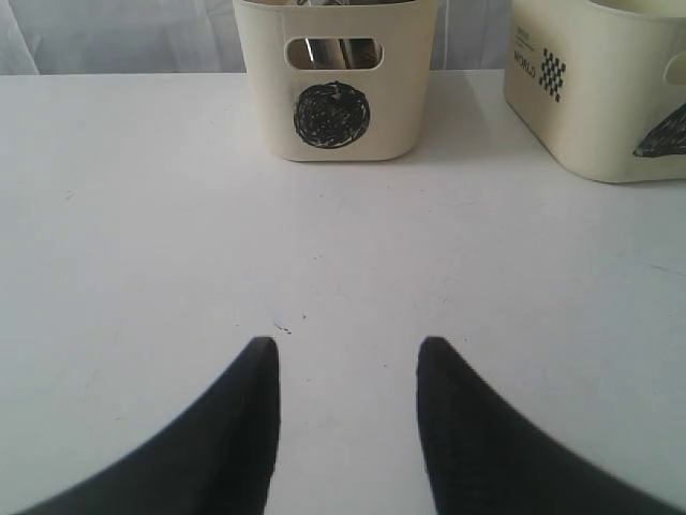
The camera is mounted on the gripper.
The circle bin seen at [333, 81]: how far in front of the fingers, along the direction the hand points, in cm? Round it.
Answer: 35
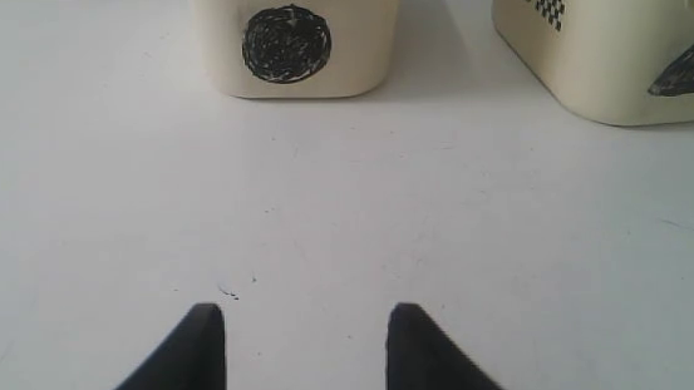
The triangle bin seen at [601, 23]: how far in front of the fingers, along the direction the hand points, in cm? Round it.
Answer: 33
